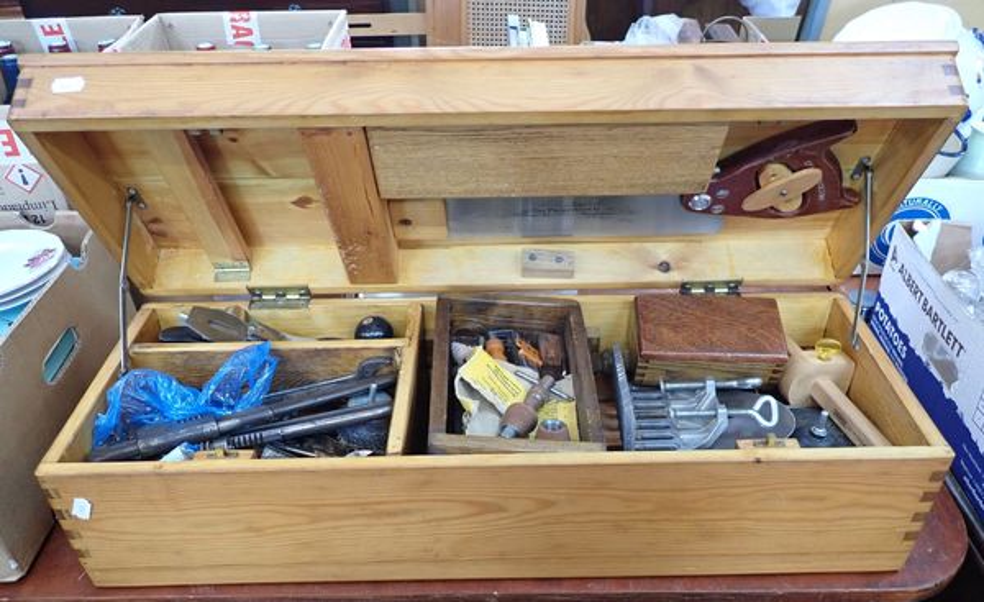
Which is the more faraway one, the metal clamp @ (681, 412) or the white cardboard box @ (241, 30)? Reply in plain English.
The white cardboard box is the farther one.
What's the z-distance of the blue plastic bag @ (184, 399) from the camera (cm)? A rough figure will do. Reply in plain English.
Roughly 79 centimetres.
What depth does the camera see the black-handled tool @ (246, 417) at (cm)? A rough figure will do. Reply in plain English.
Close to 75 centimetres.
